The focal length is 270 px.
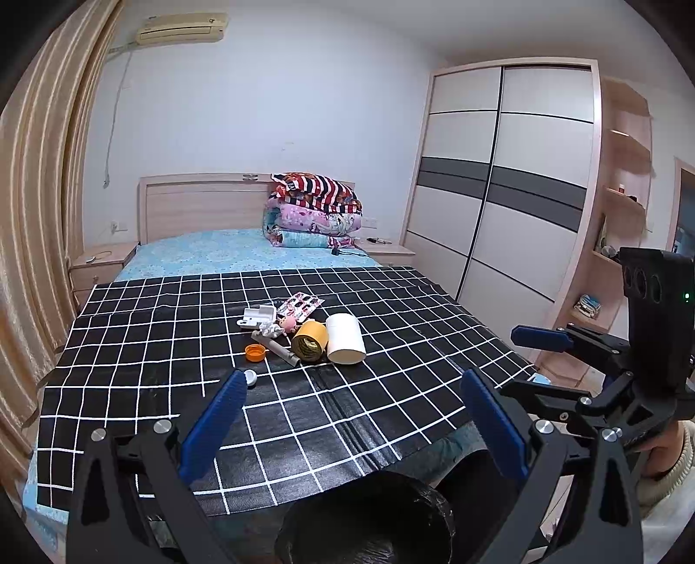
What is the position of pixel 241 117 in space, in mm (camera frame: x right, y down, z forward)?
(-843, -1332, 1526)

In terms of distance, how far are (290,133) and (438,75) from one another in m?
1.66

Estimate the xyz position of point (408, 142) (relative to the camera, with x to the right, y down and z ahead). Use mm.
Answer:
(518, -1480, 2221)

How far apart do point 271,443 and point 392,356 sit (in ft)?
0.79

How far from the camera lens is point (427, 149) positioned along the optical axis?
2.25 meters

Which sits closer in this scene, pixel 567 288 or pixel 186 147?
pixel 567 288

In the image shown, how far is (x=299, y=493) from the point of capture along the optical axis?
7.95 inches

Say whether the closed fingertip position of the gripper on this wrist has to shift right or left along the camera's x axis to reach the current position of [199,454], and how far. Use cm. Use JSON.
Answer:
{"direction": "left", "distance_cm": 4.9}

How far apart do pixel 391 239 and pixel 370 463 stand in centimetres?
254.0

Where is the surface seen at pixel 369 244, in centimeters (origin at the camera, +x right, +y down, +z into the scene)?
(13.2, -45.5, 232.5)

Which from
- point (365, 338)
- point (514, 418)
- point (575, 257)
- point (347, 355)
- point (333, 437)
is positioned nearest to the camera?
point (514, 418)

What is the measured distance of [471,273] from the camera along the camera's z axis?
2.01 m

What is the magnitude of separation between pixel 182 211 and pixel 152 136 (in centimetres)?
67.8

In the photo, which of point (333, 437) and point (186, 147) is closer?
point (333, 437)

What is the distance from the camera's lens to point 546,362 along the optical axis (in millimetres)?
1540

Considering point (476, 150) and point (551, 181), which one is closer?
point (551, 181)

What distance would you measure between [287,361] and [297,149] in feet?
6.45

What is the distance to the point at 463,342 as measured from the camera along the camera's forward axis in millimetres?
499

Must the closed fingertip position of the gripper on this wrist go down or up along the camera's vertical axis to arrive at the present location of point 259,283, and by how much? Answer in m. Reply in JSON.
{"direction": "up", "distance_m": 0.065}

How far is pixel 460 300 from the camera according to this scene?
6.952ft

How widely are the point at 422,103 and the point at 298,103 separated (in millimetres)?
1247

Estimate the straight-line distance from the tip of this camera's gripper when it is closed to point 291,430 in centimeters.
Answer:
19.6

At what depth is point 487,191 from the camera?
1782 mm

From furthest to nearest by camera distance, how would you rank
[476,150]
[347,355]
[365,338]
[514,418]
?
[476,150]
[365,338]
[347,355]
[514,418]

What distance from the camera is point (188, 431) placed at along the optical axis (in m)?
0.06

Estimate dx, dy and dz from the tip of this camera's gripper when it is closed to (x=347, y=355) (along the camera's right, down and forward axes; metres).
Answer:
(-0.010, 0.051, 0.251)

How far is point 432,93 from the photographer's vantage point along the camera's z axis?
2.02m
